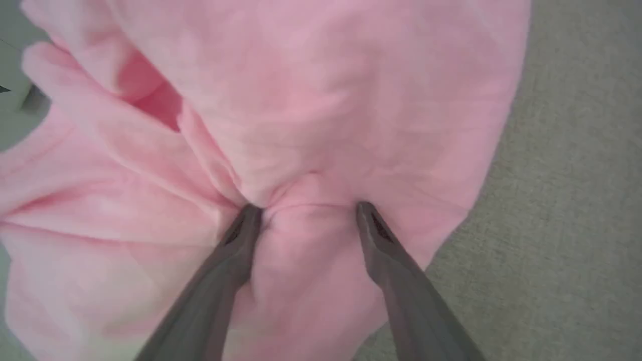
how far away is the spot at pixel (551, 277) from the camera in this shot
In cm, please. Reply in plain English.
The estimated depth of the spot at pixel (551, 277) from the camera is 11.5 cm.
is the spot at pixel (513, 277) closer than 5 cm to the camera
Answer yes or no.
no
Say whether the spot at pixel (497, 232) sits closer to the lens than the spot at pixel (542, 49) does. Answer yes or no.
yes
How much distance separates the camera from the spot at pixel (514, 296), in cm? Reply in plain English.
The camera is separated from the spot at pixel (514, 296) by 11.3 cm.
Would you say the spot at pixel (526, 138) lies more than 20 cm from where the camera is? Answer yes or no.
no
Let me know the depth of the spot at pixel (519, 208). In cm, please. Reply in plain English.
Relative to the camera, the spot at pixel (519, 208) sits at a depth of 12.1 cm.
